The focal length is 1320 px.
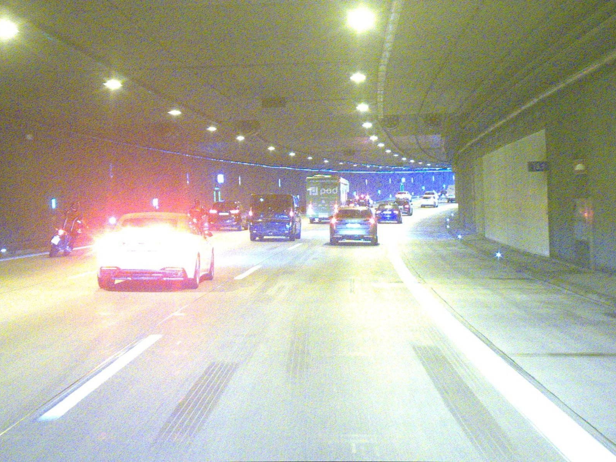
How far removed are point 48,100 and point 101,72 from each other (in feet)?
29.5

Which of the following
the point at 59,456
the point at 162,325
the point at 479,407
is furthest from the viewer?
the point at 162,325

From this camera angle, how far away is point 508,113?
42459 millimetres

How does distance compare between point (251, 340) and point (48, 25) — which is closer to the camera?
point (251, 340)

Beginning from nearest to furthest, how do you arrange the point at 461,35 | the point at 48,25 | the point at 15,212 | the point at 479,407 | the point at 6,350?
the point at 479,407, the point at 6,350, the point at 48,25, the point at 461,35, the point at 15,212

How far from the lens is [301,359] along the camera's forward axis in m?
13.2

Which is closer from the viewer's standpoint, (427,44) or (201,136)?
(427,44)

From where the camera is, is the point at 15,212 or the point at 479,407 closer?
the point at 479,407

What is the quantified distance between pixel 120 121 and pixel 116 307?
115ft

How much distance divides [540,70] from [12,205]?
59.9 ft

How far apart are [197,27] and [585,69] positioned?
873 cm

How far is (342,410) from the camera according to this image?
9907mm

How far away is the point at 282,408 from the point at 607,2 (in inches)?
653

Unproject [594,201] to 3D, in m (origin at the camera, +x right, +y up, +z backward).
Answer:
(6.16, 0.62, -28.32)

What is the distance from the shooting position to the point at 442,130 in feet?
232

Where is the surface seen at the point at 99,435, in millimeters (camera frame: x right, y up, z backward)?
(-1368, -1332, -8662)

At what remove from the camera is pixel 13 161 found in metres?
41.9

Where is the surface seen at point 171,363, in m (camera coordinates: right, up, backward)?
(-1.30, -1.26, -12.66)

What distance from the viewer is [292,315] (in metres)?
18.2

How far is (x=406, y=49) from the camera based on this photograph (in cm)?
3121

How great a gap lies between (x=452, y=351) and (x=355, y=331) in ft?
8.11

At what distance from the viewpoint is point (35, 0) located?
72.5 ft

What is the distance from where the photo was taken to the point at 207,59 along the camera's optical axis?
1259 inches
